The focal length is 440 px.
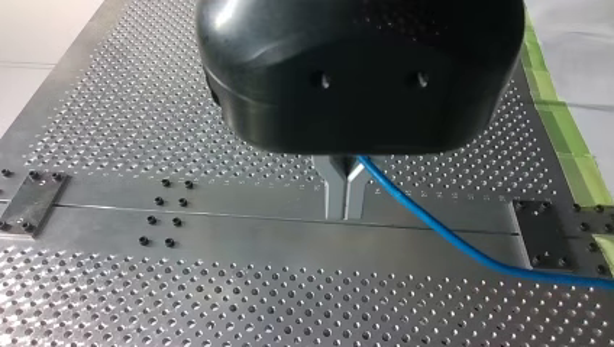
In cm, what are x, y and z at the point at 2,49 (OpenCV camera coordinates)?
(-119.9, -53.3, 169.7)

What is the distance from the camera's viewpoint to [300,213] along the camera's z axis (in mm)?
549

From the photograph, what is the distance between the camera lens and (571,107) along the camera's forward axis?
2.282ft

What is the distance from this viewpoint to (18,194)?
1.813 ft

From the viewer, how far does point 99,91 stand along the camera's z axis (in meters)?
0.70

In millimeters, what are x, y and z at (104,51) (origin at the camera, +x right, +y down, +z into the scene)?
(-361, -238, 771)

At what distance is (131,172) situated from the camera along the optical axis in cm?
58.8

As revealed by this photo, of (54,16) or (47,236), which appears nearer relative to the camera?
(47,236)

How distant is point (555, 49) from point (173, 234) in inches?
29.16

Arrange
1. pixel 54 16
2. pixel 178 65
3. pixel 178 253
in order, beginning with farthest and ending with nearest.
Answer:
1. pixel 54 16
2. pixel 178 65
3. pixel 178 253

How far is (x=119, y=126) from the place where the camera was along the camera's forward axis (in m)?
0.65

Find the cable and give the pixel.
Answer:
(448,234)

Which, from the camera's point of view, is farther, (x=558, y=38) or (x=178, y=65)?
(x=558, y=38)

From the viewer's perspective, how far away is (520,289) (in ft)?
1.59

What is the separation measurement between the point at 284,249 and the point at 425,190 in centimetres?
20.4

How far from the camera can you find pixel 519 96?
0.71 m

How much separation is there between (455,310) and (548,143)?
12.62 inches

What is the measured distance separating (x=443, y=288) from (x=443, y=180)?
0.537 feet
